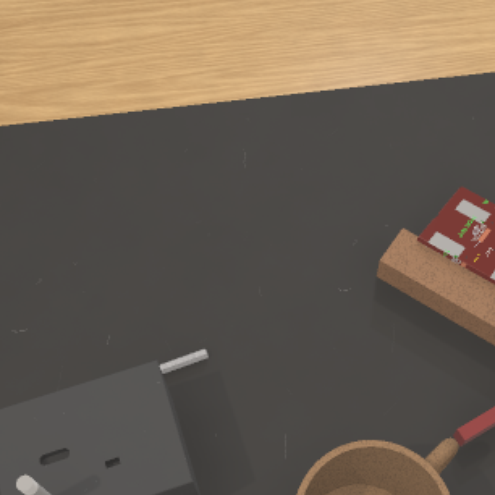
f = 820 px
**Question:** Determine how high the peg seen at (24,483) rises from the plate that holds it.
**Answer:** 56mm

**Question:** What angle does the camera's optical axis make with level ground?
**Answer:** 61 deg

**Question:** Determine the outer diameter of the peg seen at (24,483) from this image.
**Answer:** 8mm

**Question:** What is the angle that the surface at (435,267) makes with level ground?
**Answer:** 0 deg

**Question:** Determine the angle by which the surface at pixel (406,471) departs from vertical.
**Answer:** 0 deg

